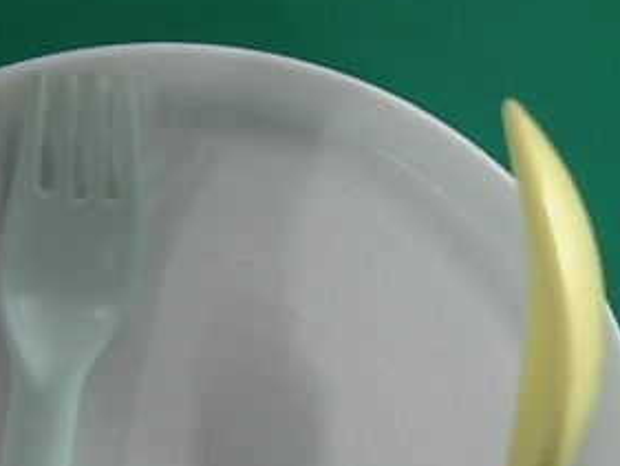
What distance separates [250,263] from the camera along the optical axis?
208mm

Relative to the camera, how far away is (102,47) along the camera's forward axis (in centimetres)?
21.0

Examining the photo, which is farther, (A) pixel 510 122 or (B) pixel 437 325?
(B) pixel 437 325

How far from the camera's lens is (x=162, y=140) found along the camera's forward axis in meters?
0.203

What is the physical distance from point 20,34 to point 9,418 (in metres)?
0.074

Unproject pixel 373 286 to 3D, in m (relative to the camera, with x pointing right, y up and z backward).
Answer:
(0.013, -0.011, -0.208)

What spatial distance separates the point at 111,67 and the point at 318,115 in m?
0.038

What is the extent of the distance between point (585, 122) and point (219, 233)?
7.9cm

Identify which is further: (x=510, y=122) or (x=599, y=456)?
(x=599, y=456)

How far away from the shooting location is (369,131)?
0.643 ft

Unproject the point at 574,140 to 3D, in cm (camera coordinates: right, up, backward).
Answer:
(5.6, 1.9, -21.1)

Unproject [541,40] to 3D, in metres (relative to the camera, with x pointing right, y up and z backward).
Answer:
(0.048, 0.040, -0.209)

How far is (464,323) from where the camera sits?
0.209 m

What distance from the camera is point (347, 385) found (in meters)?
0.211

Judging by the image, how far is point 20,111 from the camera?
0.642 feet

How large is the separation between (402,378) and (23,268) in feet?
0.250

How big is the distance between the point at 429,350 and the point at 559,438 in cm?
6.3

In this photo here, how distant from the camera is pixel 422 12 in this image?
208 mm

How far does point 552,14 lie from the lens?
0.208 meters
